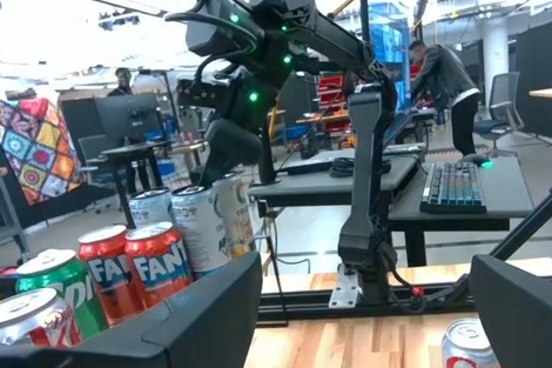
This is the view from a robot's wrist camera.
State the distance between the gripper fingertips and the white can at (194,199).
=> roughly 0.419 meters
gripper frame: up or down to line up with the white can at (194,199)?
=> down
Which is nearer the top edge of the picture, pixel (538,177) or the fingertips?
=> pixel (538,177)
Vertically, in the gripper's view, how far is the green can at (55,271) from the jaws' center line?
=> down: 0.143 meters
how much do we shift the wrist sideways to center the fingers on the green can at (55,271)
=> left: 0.297 meters
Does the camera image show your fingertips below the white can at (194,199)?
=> yes
